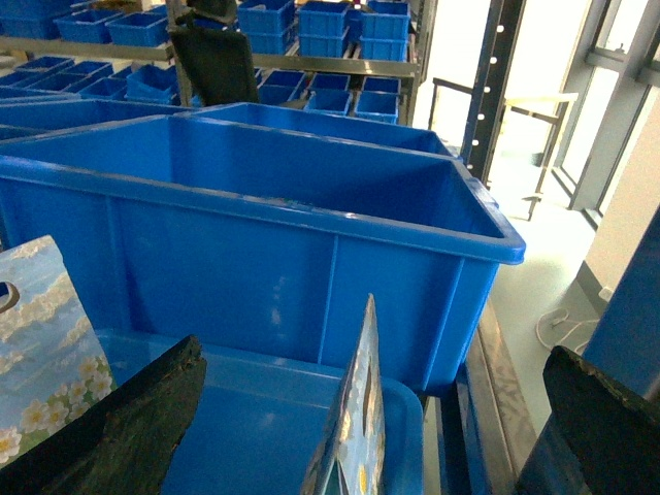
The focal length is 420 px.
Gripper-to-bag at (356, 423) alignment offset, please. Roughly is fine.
0 cm to the left and 9 cm down should do it.

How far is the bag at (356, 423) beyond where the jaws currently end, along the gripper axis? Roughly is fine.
Something like 5 cm.

